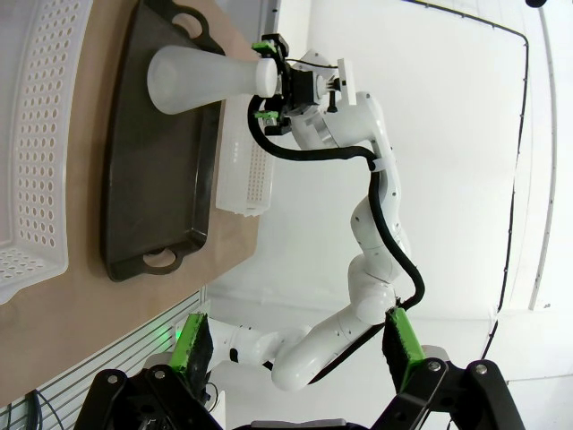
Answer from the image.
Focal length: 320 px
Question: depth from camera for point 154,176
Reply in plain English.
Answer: The distance between the lens and point 154,176 is 46.2cm.

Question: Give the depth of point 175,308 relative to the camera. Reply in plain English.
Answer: The camera sees point 175,308 at a depth of 83.5cm.

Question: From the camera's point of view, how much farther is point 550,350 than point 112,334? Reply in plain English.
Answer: The extra depth of point 550,350 over point 112,334 is 111.4cm.

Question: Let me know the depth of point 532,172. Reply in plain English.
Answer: Along the camera's viewing axis, point 532,172 is 142.9cm out.

